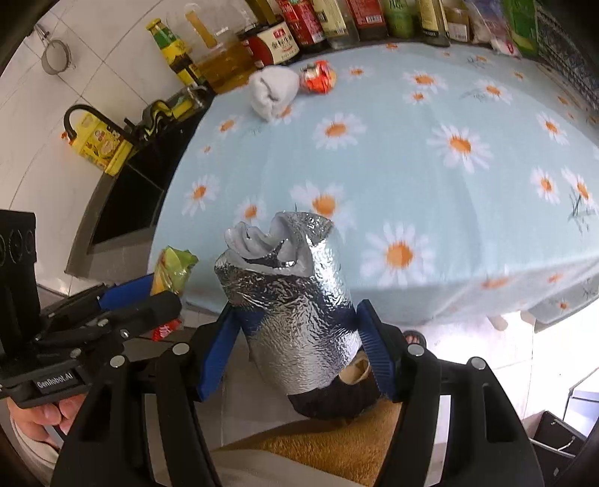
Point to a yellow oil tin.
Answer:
(99,144)

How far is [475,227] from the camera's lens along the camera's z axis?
0.137 meters

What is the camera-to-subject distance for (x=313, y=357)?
0.323 feet

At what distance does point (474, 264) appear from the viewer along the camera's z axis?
0.422 feet

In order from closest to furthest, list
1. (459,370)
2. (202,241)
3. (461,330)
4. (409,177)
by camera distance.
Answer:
(459,370) → (409,177) → (202,241) → (461,330)

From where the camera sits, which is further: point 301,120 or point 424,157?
point 301,120

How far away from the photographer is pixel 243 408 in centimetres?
96.8

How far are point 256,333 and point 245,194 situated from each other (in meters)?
0.176

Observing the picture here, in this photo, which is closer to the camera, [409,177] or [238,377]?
[409,177]

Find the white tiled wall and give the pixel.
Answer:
[112,49]

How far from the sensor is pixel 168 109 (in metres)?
0.461

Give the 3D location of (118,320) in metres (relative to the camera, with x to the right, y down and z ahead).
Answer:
(-0.096, 0.038, 0.091)

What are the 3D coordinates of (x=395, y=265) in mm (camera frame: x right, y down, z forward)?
(70, 12, 154)

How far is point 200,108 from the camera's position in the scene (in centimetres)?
42.5

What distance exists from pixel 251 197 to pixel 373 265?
0.466 ft

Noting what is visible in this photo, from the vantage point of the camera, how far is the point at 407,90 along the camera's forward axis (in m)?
0.213

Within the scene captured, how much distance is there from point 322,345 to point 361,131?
0.210m

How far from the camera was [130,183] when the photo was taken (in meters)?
0.573

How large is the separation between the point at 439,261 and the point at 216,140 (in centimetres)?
33.7

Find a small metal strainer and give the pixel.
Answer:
[56, 56]
